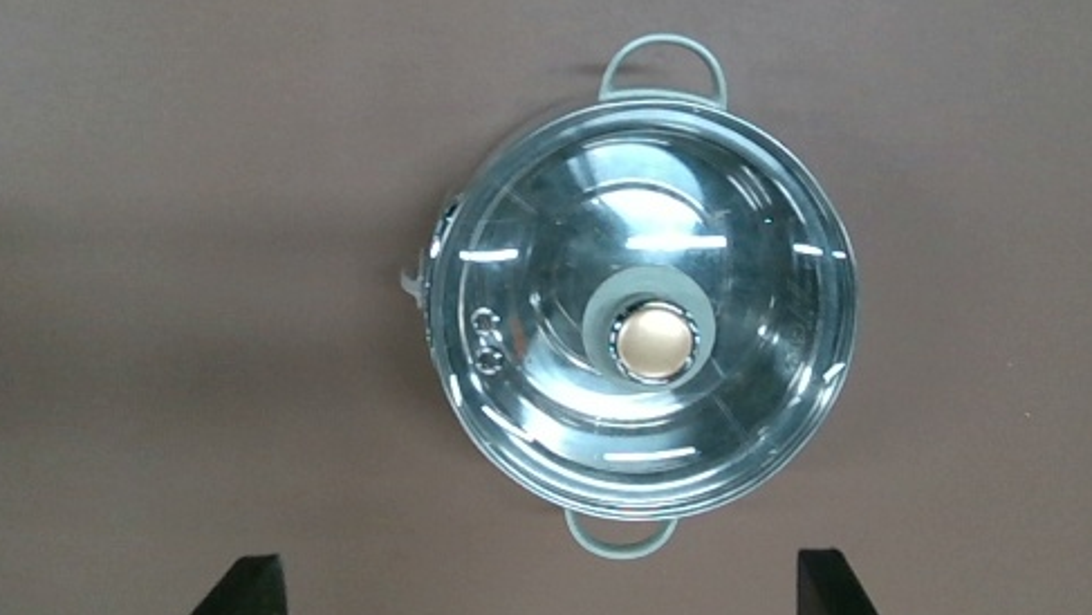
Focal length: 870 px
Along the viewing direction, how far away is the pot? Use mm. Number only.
449
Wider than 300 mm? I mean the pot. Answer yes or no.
No
